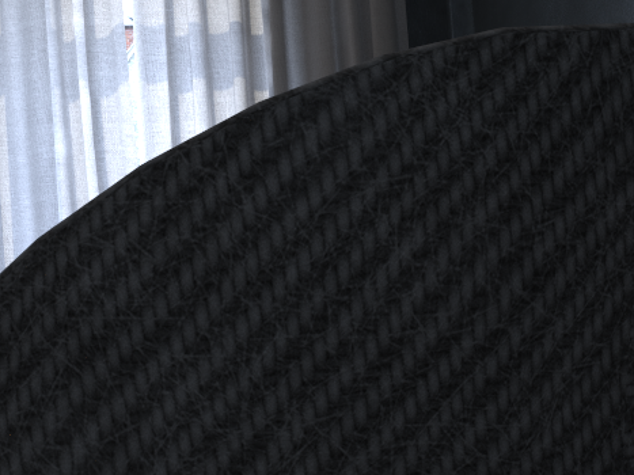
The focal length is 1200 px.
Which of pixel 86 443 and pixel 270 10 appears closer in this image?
pixel 86 443

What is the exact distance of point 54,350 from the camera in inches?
13.9

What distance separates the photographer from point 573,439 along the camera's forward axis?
0.39 m

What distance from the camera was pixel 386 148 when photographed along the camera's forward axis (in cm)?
36

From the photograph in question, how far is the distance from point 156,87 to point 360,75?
360 cm

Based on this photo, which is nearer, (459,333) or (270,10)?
(459,333)

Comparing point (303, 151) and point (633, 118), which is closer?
point (303, 151)

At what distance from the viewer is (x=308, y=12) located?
406 cm

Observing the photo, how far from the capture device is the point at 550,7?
144 inches

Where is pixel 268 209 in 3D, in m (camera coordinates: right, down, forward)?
(-0.01, -0.01, 0.35)

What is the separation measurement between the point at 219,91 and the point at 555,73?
359 cm

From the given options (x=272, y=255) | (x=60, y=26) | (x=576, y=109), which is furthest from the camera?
(x=60, y=26)

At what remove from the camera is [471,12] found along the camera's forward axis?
13.8 ft

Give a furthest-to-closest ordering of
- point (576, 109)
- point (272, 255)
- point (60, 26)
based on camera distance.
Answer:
point (60, 26), point (576, 109), point (272, 255)

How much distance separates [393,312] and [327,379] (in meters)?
0.03

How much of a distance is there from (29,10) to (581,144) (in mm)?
3611

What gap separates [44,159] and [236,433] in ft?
11.4

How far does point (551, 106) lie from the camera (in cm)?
37

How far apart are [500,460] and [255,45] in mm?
3663

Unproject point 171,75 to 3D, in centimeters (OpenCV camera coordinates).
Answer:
(-47, -53, 388)

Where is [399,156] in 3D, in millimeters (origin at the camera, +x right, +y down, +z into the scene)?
(24, -24, 356)

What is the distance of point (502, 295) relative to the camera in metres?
0.37

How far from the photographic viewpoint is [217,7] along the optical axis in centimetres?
395
